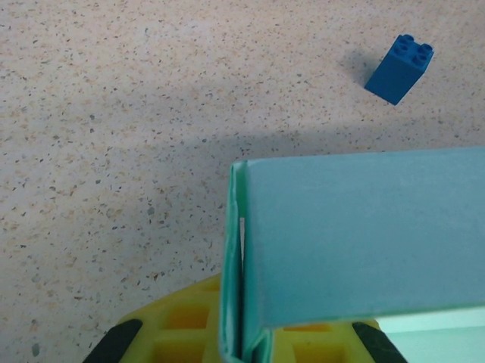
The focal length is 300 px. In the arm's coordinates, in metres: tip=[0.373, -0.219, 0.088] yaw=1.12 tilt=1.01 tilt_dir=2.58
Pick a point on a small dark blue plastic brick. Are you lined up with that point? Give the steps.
Small dark blue plastic brick: pixel (405, 63)
Spot straight below the gripper: (246, 289)
Error right in the image ≈ 0.131 m
Error up in the image ≈ 0.178 m
Image right, in the arm's axes = (cos(yaw), sin(yaw)) = (cos(1.12), sin(1.12)) = (0.436, 0.900)
Image up, in the arm's axes = (-sin(yaw), cos(yaw)) = (-0.900, 0.436)
Move = error right × image right + error up × image up = 0.131 × (0.436, 0.900) + 0.178 × (-0.900, 0.436) = (-0.103, 0.196) m
Target = tip + move = (0.373, -0.219) + (-0.103, 0.196) = (0.270, -0.023) m
Distance to move = √((-0.103)² + 0.196²) = 0.221 m
Lined up (within 0.02 m)? 0.221 ≥ 0.02, so no
